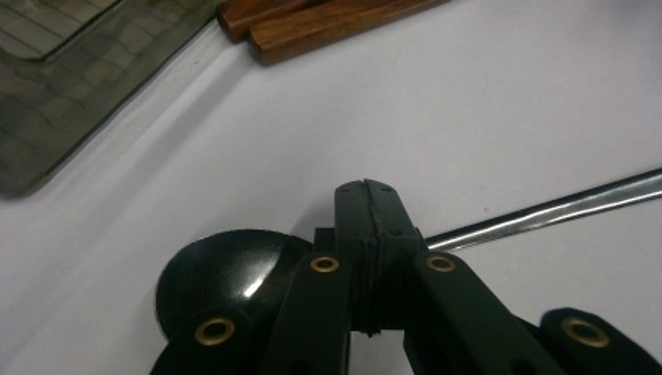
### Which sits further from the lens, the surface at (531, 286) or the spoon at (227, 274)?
Of the spoon at (227, 274) and the surface at (531, 286), the more remote from the camera is the surface at (531, 286).

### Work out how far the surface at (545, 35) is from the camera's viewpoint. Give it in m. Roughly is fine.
The surface at (545, 35) lies at roughly 0.15 m from the camera.

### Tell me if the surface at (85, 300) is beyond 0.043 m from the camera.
yes

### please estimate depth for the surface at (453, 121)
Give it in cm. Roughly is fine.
The surface at (453, 121) is at a depth of 13 cm.

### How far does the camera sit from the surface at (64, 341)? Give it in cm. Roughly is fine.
The camera is separated from the surface at (64, 341) by 10 cm.

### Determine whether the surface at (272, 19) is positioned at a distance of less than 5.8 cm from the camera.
no

